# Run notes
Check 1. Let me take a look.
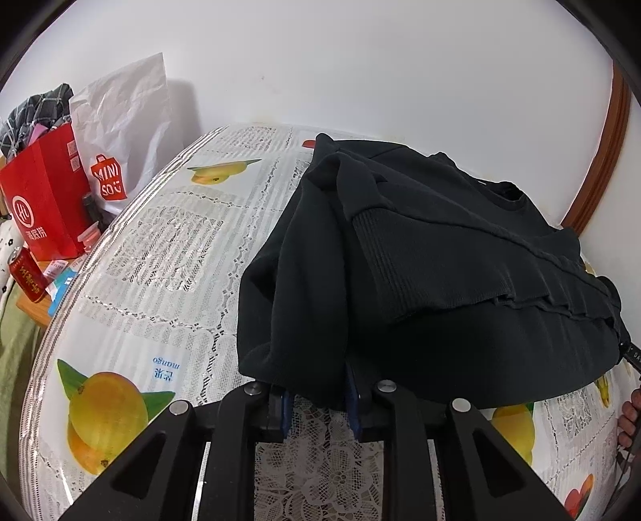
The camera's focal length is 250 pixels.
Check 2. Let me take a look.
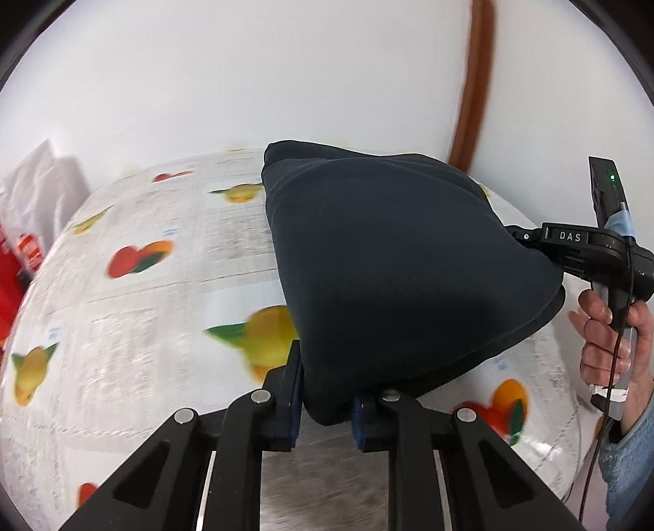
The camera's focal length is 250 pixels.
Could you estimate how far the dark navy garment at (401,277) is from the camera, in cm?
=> 10.2 cm.
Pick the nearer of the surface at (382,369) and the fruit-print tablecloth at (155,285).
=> The surface at (382,369).
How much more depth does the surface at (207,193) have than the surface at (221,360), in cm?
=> 18.3 cm.
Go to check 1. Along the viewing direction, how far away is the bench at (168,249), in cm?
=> 16.1 cm.
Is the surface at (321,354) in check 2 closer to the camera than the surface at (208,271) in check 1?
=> Yes.
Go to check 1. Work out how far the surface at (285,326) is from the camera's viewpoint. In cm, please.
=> 9.5 cm.
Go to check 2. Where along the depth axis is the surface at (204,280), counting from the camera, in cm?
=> 19.9 cm.
